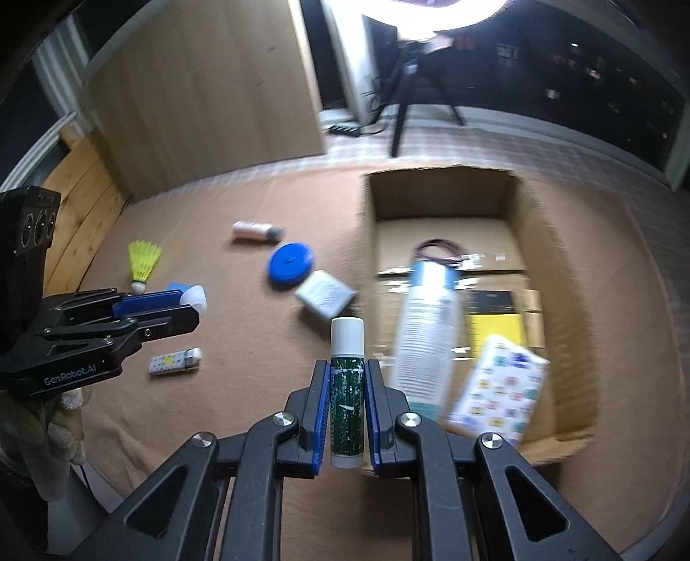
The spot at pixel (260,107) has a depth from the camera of 334 mm.
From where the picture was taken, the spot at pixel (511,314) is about 203 mm away.
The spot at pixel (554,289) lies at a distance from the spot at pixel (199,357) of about 351 mm.
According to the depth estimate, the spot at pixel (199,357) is 251 mm from the camera.
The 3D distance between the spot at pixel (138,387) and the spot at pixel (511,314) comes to 427 mm.
